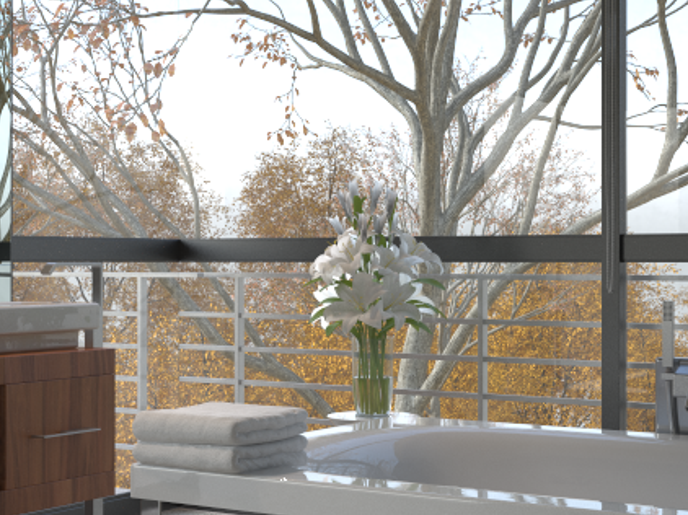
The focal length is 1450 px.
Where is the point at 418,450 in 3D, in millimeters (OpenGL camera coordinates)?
(212, -556, -4185)

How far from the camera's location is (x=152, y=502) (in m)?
3.44

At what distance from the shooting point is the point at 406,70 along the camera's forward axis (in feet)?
24.6

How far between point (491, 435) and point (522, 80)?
14485mm

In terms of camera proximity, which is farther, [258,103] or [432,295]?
[432,295]

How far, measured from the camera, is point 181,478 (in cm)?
339

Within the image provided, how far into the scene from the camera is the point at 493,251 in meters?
5.08

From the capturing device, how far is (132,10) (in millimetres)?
17144

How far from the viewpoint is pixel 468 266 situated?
43747mm

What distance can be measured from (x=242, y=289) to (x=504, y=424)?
6416 mm

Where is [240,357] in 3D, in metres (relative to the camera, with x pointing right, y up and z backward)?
(-0.74, -0.72, -10.29)

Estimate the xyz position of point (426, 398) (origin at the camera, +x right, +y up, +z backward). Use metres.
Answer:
(1.00, -1.72, -17.72)

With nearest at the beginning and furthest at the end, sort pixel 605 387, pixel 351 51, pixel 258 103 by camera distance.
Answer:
pixel 605 387 < pixel 258 103 < pixel 351 51

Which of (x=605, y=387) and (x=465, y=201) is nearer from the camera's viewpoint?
(x=605, y=387)

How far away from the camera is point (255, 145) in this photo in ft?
26.5

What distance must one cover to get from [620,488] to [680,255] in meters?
1.03

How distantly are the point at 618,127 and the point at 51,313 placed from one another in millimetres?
1949

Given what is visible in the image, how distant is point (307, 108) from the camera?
7916 millimetres

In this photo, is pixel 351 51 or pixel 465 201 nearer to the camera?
pixel 465 201

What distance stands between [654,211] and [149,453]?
3670 millimetres

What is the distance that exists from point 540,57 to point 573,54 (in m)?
11.5

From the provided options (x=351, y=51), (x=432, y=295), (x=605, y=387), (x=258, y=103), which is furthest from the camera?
(x=351, y=51)

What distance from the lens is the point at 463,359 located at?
8995 mm
